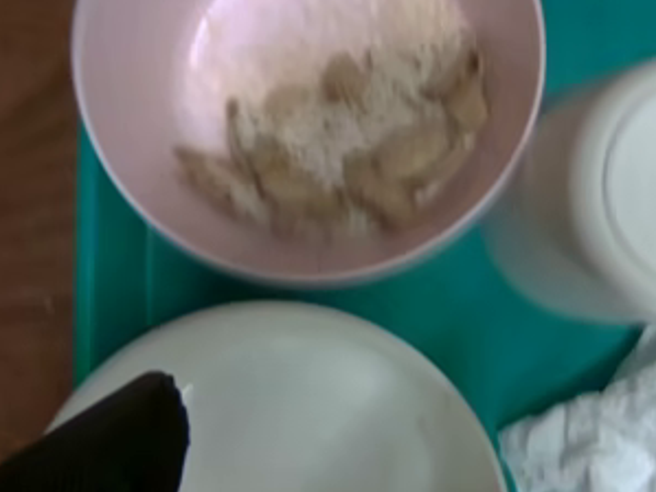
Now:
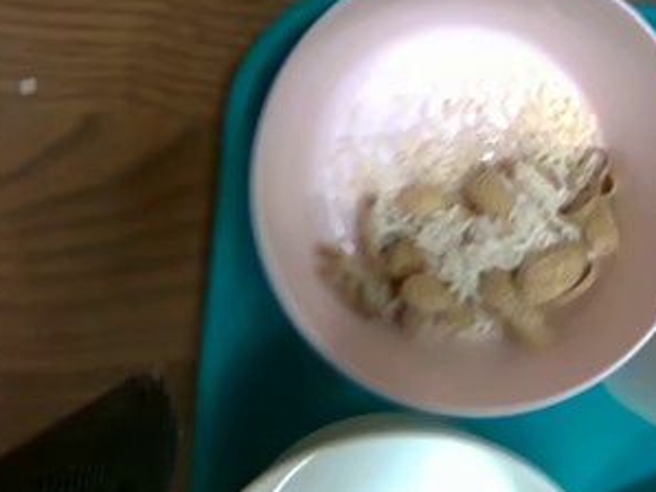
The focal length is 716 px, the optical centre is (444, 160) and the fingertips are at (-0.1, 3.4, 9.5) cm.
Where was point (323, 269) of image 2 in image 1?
[184, 171]
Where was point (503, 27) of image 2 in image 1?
out of view
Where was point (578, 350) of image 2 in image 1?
[445, 211]
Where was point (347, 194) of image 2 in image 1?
[215, 105]
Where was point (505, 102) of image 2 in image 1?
[367, 0]
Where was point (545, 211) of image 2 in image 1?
[402, 90]
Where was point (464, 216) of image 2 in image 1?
[323, 106]
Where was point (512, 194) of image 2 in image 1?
[367, 77]
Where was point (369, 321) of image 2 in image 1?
[238, 221]
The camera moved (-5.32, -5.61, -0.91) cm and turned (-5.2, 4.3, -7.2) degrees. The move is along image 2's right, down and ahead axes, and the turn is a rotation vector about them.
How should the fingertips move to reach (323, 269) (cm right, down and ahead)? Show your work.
Match in image 1: (184, 171)
Lens distortion: small
With the camera's turn undone = (184, 171) rotated by (5.2, -4.3, 7.2) degrees = (125, 68)
Disparity in y = 68 - 269 = -201 px
Pixels from centre = 68 - 160 = -92 px
Depth = (focal length * move down - pixels from centre * move ahead) / disparity = (716 * (-5.61) - (-92) * (-0.91)) / (-201) = (-4016.76 - 83.72) / (-201) = -4100.48 / (-201) = 20.4 cm
Right of the camera = (x - centre x) * depth / focal length = (323 - 444) * 20.4 / 716 = -3.4 cm
Down from the camera = (y - centre y) * depth / focal length = (269 - 160) * 20.4 / 716 = 3.1 cm
Offset = (right, down, depth) - fingertips = (-3.4, 3.1, 20.4) - (-0.1, 3.4, 9.5) = (-3.3, -0.3, 10.9) cm
Between the fingers? no
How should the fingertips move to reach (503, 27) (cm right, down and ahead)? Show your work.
Match in image 1: out of view, so can't triangulate
Depth by eye: about 20.3 cm
Right of the camera = (x - centre x) * depth / focal length = (503 - 444) * 20.3 / 716 = 1.7 cm
Down from the camera = (y - centre y) * depth / focal length = (27 - 160) * 20.3 / 716 = -3.8 cm
Offset = (right, down, depth) - fingertips = (1.7, -3.8, 20.3) - (-0.1, 3.4, 9.5) = (1.8, -7.2, 10.8) cm
Between the fingers? no
